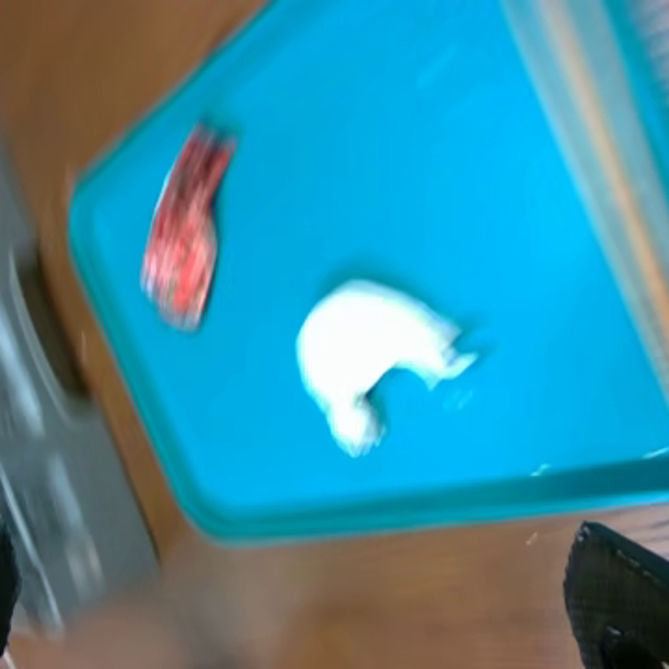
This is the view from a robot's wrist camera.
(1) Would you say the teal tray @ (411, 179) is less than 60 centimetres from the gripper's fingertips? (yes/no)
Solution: yes
